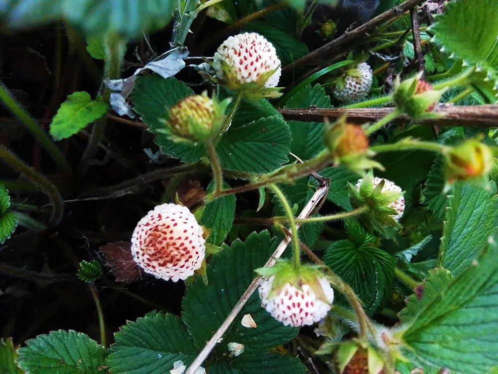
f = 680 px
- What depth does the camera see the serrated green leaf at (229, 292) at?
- 166 millimeters
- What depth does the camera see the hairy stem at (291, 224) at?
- 144 millimeters
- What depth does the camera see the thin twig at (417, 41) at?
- 190 millimeters
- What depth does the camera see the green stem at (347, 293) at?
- 140 millimeters
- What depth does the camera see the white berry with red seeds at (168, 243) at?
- 145 millimeters
